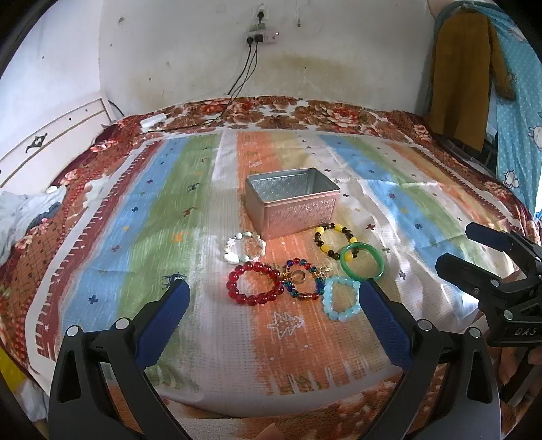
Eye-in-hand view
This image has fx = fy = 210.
Say whether the spot at (175, 358) is located less than 93 mm from the camera that shot this. No.
Range to the spot at (287, 84) in mm? Reply in plain English. It's about 968 mm away.
Which one is farther, camera-wise: the spot at (242, 197) or the spot at (353, 242)? Reply in plain English. I think the spot at (242, 197).
how far away is the spot at (409, 192) from the camera in this shot
Measure in mm. Reply in plain English. Looks like 488 mm.
